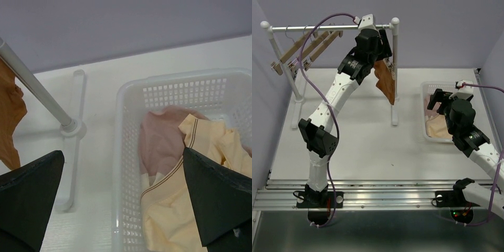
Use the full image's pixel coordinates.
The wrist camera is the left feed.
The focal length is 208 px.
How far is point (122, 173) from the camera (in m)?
0.325
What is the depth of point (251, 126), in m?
0.373
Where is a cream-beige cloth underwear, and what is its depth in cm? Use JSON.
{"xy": [183, 212], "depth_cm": 32.0}
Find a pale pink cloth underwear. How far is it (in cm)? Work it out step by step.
Pixel: (162, 141)
Edge pixels: (140, 129), (179, 157)
Apparent span = sqrt((179 - 140)^2 + (157 - 129)^2) = 48 px
Real span ≈ 9.5 cm
Depth = focal length * real span / apparent span = 208 * 9.5 / 48 = 41.2 cm
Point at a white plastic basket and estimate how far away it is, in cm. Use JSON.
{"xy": [181, 78], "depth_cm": 39.7}
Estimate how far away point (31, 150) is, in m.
0.494
